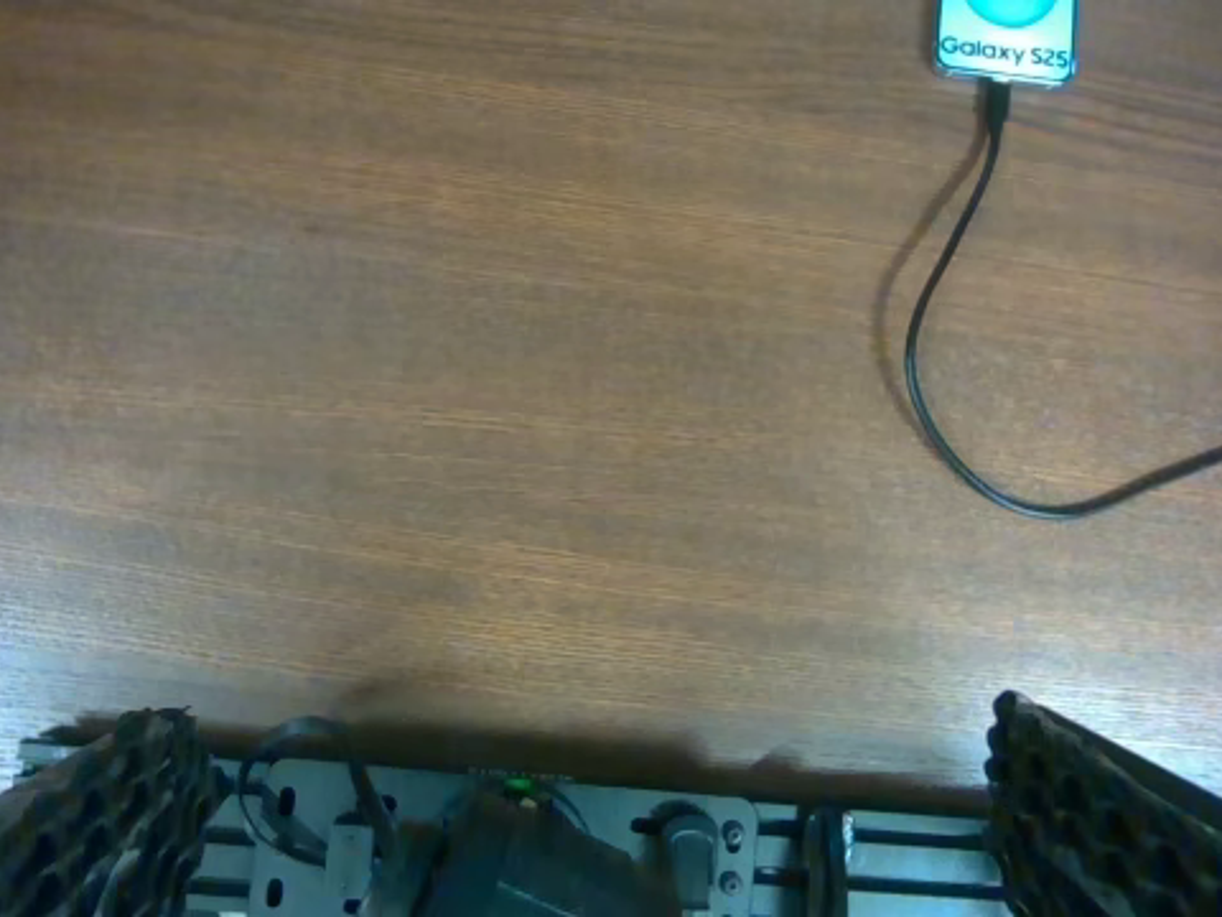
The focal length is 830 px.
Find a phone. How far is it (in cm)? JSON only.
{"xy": [1004, 39], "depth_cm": 40.1}
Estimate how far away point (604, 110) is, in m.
0.391
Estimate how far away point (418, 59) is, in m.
0.386
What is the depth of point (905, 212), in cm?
39.8
